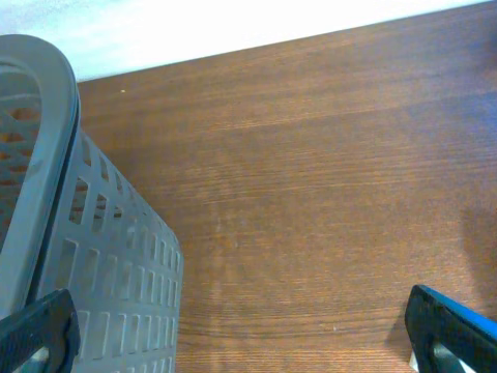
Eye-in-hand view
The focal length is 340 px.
[request] How far forward along the gripper's axis does the grey basket at <33, 222> sit relative to the gripper's fingertips?
[reply] 47 mm
[request] How far sideways must you move the gripper to be aligned with the grey basket at <33, 222>?
[reply] left by 86 mm
